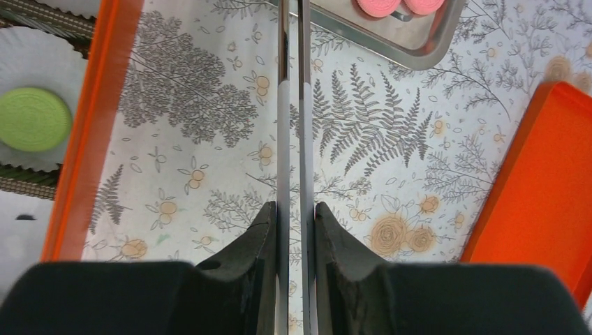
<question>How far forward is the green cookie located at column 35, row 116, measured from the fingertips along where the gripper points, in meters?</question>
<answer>0.08 m.</answer>
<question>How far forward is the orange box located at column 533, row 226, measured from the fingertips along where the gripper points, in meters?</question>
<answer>0.10 m.</answer>
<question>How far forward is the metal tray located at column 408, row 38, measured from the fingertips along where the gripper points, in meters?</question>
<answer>0.19 m.</answer>
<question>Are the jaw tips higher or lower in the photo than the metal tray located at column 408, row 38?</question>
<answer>Lower.</answer>
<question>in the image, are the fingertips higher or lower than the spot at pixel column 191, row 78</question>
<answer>Lower.</answer>
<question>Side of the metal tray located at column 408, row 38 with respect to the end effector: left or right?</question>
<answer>Right.</answer>
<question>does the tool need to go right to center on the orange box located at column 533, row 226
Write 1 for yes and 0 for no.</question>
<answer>1</answer>
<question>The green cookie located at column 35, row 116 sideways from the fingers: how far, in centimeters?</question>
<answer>Left by 18 cm.</answer>
